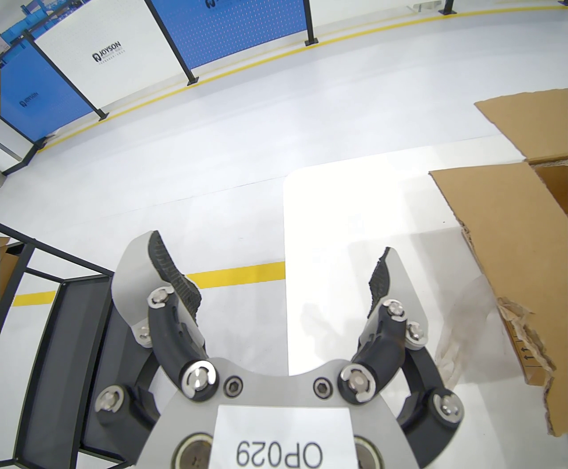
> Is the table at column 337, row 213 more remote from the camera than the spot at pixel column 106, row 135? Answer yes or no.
no
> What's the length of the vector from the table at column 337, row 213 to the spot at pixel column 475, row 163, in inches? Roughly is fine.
approx. 11 in
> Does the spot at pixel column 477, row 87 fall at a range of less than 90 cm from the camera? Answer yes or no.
no
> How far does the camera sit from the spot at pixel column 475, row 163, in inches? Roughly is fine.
approx. 15 in
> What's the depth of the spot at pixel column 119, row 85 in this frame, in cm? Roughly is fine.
approx. 229 cm
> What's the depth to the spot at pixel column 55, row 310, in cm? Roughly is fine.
approx. 85 cm
